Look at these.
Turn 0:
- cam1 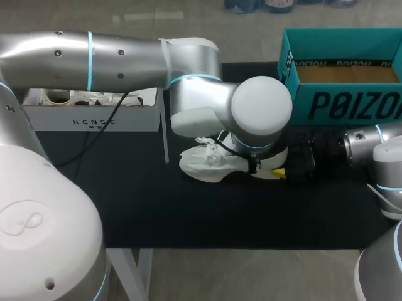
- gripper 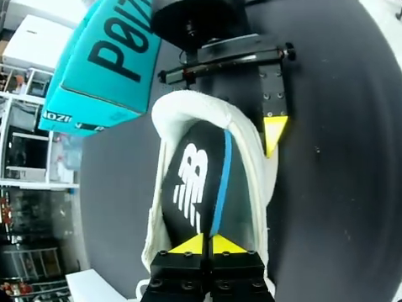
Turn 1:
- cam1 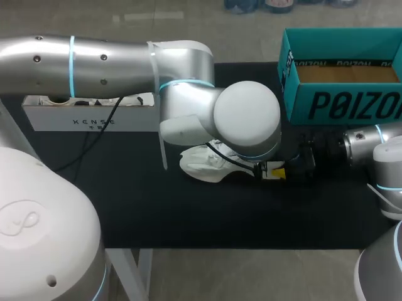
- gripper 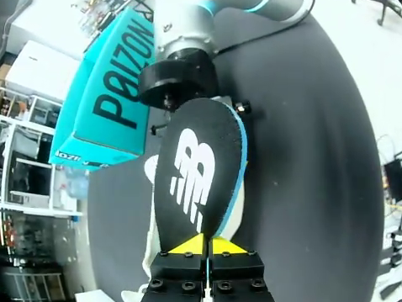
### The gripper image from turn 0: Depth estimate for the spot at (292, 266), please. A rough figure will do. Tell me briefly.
Looks like 14 centimetres.

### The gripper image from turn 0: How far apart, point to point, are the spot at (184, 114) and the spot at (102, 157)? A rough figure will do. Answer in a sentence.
I'd say 33 centimetres.

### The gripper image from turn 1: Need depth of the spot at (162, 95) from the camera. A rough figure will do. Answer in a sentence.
Its depth is about 19 centimetres.

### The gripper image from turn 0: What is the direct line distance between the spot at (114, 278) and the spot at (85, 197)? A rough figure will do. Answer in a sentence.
That's roughly 23 centimetres.

